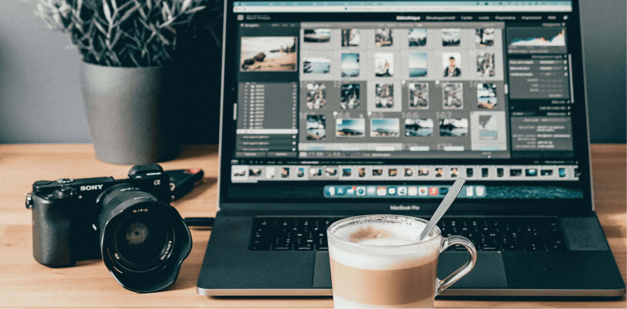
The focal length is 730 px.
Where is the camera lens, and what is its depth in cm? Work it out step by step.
Pixel: (141, 239)
Opposite edges: (117, 185), (164, 289)
Span in the image = √((164 - 117)² + (289 - 185)²) = 114 px
Physical span ≈ 9.1 cm
Distance = focal length × physical span / span in the image = 730 × 9.1 / 114 = 58.3 cm
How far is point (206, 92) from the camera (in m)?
0.97
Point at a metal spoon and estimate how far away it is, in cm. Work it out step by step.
Pixel: (444, 205)
Opposite edges: (420, 239), (462, 178)
Span in the image = √((462 - 420)² + (239 - 178)²) = 74 px
Physical span ≈ 5.3 cm
Distance = focal length × physical span / span in the image = 730 × 5.3 / 74 = 52.3 cm
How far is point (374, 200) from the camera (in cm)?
68.8
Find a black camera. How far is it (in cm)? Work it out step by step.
Pixel: (111, 227)
Opposite edges: (26, 205), (190, 243)
Span in the image = √((190 - 26)² + (243 - 205)²) = 168 px
Physical span ≈ 13.8 cm
Distance = focal length × physical span / span in the image = 730 × 13.8 / 168 = 60.0 cm
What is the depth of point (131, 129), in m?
0.83
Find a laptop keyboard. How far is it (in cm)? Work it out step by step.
Pixel: (449, 227)
Opposite edges: (251, 237), (562, 234)
Span in the image = √((562 - 251)² + (237 - 234)²) = 311 px
Physical span ≈ 27.0 cm
Distance = focal length × physical span / span in the image = 730 × 27.0 / 311 = 63.4 cm
